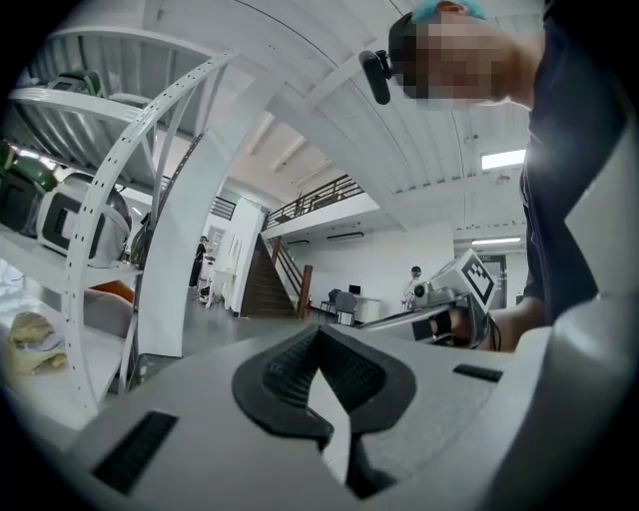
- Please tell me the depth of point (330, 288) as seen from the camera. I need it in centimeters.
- 423cm
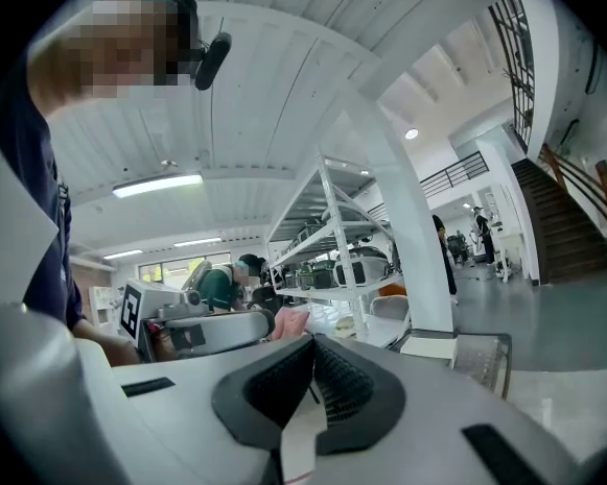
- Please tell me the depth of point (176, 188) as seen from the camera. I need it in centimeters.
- 210cm
